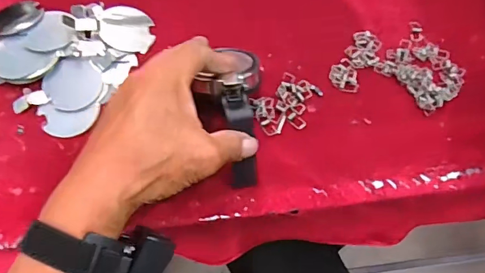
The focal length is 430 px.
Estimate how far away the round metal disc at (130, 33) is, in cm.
42.1
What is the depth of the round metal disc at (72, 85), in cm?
39.3
